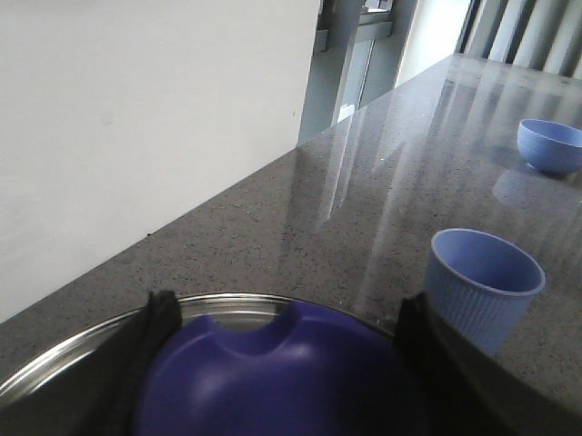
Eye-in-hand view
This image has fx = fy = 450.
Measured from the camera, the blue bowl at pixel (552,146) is 30.2 inches away.
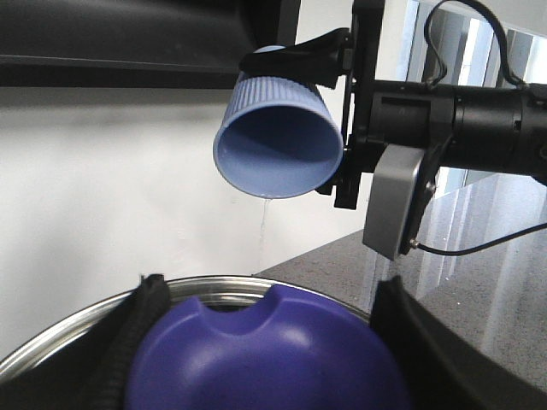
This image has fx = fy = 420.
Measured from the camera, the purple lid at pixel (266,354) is 3.8 inches away.
